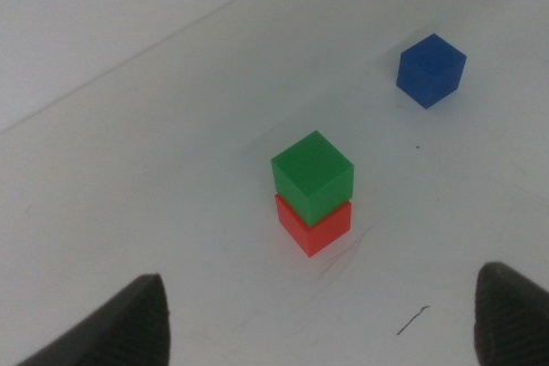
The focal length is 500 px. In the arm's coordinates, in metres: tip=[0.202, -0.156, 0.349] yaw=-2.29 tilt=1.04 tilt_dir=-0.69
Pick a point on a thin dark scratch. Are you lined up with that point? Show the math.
Thin dark scratch: pixel (416, 315)
Going straight down, the gripper lands: below the picture
Gap right in the picture ≈ 0.069 m
Gap up in the picture ≈ 0.127 m
Picture right, in the arm's axes = (cos(yaw), sin(yaw)) = (cos(-2.29), sin(-2.29)) = (-0.659, -0.752)
Picture up, in the arm's axes = (-sin(yaw), cos(yaw)) = (0.752, -0.659)
Move = gap right * picture right + gap up * picture up = 0.069 * (-0.659, -0.752) + 0.127 * (0.752, -0.659) = (0.050, -0.136) m
Goal = tip + move = (0.202, -0.156) + (0.050, -0.136) = (0.252, -0.292) m
Length of the move = sqrt(0.050^2 + (-0.136)^2) = 0.145 m
Lined up (within 0.02 m)? 0.145 >= 0.02, so no
